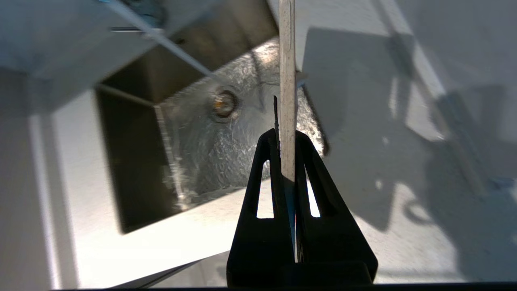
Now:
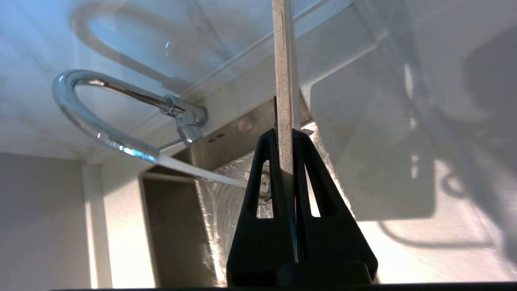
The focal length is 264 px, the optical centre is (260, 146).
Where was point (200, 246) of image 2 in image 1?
[160, 168]
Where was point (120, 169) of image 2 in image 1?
[71, 82]
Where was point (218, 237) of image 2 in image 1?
[179, 158]
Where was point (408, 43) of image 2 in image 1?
out of view
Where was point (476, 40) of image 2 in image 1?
out of view
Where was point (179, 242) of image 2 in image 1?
[138, 160]
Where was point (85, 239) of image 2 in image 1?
[32, 154]
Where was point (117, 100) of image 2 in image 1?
out of view
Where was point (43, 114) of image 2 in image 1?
out of view
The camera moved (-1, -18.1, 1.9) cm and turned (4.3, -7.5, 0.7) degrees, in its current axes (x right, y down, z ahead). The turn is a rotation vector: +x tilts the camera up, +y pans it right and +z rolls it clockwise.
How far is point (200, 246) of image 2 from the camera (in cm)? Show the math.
Match in image 1: (160, 168)
Lens distortion: small
Without the rotation = (160, 168) rotated by (-4.3, 7.5, -0.7) degrees = (198, 188)
Disparity in y = 188 - 246 = -58 px
Pixels from centre = 188 - 146 = 42 px
Depth = (focal length * move down - pixels from centre * move ahead) / disparity = (264 * (-18.1) - 42 * 1.9) / (-58) = (-4778.4 - 79.8) / (-58) = -4858.2 / (-58) = 83.8 cm
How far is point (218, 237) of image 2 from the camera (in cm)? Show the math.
Match in image 1: (179, 158)
Lens distortion: small
Without the rotation = (179, 158) rotated by (-4.3, 7.5, -0.7) degrees = (215, 178)
Disparity in y = 178 - 237 = -59 px
Pixels from centre = 178 - 146 = 32 px
Depth = (focal length * move down - pixels from centre * move ahead) / disparity = (264 * (-18.1) - 32 * 1.9) / (-59) = (-4778.4 - 60.8) / (-59) = -4839.2 / (-59) = 82.0 cm
